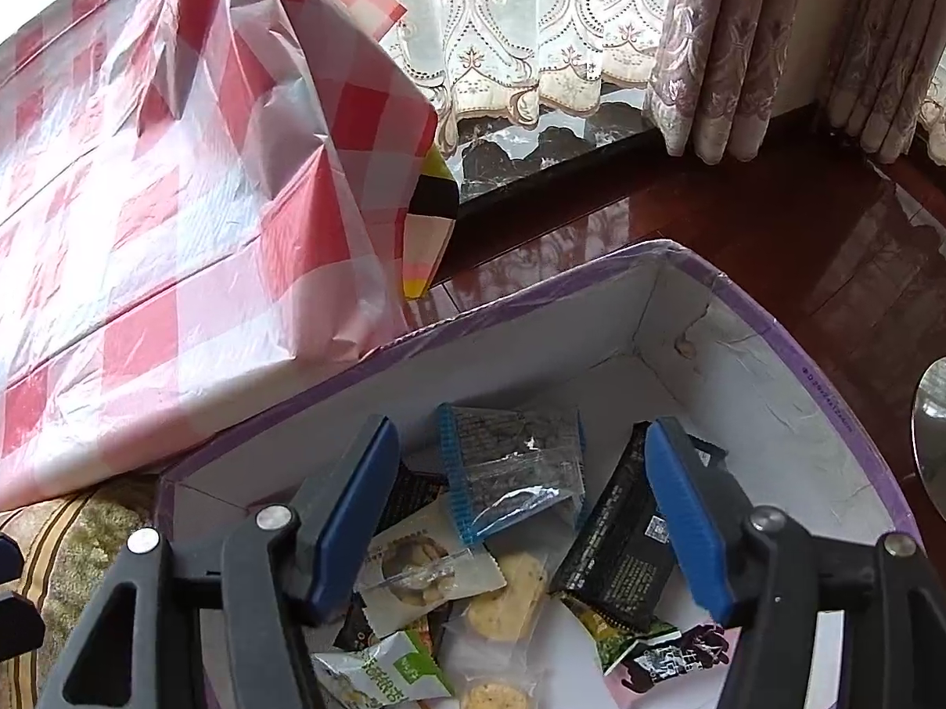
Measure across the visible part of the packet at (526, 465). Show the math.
Actual size ≈ 7.6 cm
Edge pixels: (447, 475), (582, 459)
Size in pixels = √((582 − 447)² + (475 − 459)²) = 136 px
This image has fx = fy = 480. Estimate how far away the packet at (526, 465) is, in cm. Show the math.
Depth = focal length × actual size ÷ size in pixels = 480 × 7.6 ÷ 136 = 26.8 cm
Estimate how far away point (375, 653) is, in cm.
19.4
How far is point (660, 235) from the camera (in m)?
1.073
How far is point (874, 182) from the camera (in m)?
1.228
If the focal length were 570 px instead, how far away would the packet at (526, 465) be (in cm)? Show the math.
Depth = focal length × actual size ÷ size in pixels = 570 × 7.6 ÷ 136 = 31.9 cm
